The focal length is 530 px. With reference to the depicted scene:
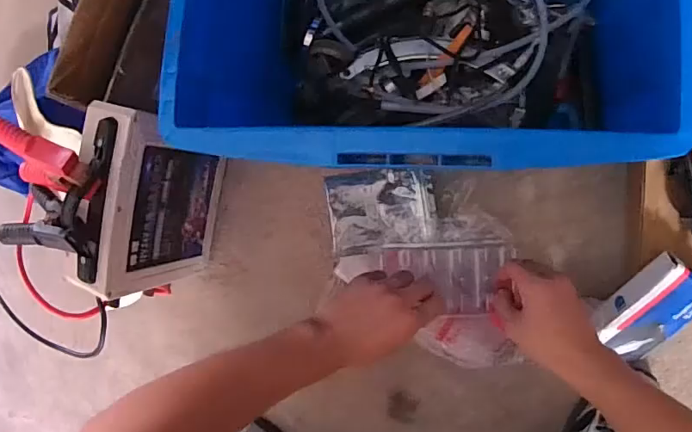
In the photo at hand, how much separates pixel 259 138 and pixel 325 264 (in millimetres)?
333

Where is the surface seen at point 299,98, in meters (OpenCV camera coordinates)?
(-0.062, -0.149, 0.673)

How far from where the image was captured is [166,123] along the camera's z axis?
40.8 centimetres

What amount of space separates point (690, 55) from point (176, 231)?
57.7 centimetres

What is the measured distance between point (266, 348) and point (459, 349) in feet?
0.971

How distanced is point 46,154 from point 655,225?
26.74 inches

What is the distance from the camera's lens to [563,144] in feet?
1.139

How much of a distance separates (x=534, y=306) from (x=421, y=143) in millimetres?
241

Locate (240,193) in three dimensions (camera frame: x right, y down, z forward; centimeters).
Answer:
(-14.5, -2.9, 72.2)

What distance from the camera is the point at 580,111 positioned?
0.554 m

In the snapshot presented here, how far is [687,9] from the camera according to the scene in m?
0.308

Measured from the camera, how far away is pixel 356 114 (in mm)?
613

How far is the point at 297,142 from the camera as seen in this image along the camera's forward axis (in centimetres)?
38.1

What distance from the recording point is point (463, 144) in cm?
36.4

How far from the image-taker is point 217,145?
0.392 meters

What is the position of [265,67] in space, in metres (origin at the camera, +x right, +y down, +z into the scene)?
(-0.089, -0.155, 0.548)

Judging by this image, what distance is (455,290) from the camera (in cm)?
62.4

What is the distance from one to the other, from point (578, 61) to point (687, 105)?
0.271 meters
